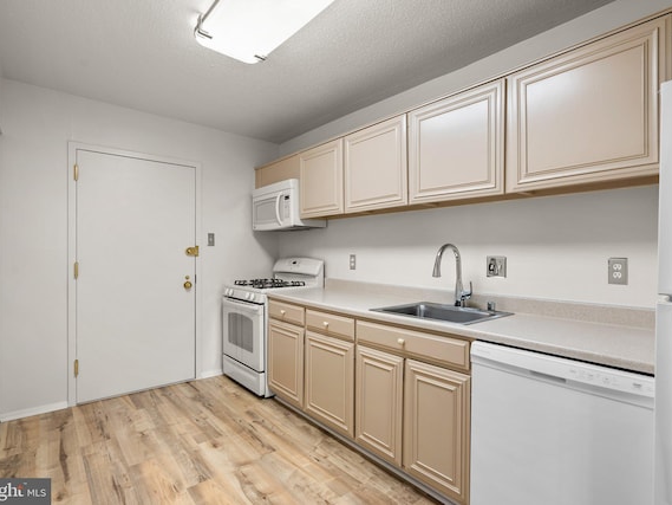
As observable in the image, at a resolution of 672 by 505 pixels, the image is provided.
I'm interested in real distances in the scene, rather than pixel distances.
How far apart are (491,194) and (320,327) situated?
1.34 m

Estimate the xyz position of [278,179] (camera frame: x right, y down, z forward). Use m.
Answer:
(-0.56, -0.71, 3.51)

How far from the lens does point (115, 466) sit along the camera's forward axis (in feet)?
6.90

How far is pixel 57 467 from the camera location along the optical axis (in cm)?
209

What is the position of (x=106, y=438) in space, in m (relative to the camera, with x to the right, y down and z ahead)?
(-1.50, 1.21, 2.42)

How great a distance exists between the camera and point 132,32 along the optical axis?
2.07m

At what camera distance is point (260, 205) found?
12.1 ft

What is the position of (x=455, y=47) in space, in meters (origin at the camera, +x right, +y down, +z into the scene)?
(0.71, -1.22, 2.13)

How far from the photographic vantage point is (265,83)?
8.73 ft

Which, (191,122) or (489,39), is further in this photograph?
(191,122)

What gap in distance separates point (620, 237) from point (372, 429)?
1.60 m

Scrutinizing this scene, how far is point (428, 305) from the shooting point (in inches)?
92.5

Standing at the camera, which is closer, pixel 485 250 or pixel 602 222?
pixel 602 222

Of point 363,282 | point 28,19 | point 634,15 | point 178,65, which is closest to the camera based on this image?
point 634,15

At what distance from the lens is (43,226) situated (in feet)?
9.10

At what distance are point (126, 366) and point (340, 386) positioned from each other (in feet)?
6.63

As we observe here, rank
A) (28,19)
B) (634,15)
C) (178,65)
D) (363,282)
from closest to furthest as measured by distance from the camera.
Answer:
(634,15) → (28,19) → (178,65) → (363,282)

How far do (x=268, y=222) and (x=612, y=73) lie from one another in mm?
2805

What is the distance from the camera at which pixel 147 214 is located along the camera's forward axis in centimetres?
323

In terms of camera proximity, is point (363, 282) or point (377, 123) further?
point (363, 282)

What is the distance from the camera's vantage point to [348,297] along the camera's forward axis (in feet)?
8.84

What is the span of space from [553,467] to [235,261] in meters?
3.14

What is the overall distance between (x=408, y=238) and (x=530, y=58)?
51.3 inches
